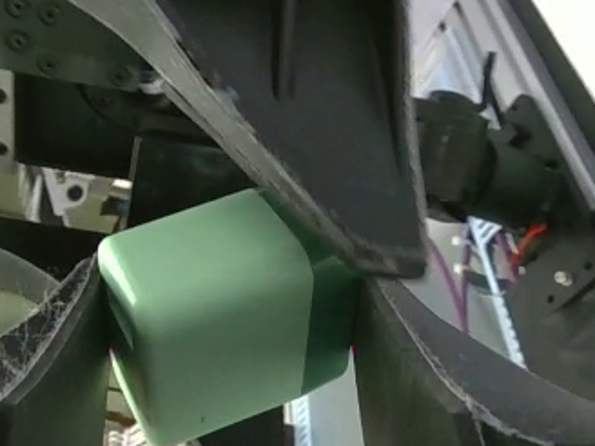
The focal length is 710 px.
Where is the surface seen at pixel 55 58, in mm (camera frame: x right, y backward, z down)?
(-61, -173, -41)

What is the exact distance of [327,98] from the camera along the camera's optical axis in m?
0.126

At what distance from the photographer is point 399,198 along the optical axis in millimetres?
115

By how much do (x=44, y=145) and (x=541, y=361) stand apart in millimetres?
430

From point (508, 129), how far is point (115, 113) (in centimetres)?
48.3

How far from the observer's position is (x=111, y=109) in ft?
0.661

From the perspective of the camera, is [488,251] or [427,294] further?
[427,294]

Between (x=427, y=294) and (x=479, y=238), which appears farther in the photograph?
(x=427, y=294)

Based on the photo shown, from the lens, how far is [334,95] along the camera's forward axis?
128 mm

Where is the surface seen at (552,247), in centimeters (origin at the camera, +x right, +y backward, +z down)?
(19.0, -54.7, 1.7)

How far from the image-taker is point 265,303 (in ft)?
0.403

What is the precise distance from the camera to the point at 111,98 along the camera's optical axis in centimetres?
20.0

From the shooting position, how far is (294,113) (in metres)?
0.121

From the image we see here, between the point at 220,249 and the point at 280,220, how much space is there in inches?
0.52

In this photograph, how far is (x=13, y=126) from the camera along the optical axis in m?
0.196

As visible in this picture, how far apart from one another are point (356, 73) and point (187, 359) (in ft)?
0.200

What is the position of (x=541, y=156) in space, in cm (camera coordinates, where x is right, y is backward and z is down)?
(19.5, -58.0, -5.4)

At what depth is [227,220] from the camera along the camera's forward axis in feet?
0.432

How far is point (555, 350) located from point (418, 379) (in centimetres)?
47.3

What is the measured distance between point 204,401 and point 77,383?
35 mm

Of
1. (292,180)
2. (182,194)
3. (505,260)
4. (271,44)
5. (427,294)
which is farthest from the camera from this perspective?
(427,294)

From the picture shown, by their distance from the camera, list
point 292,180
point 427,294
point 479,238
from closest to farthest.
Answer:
point 292,180, point 479,238, point 427,294
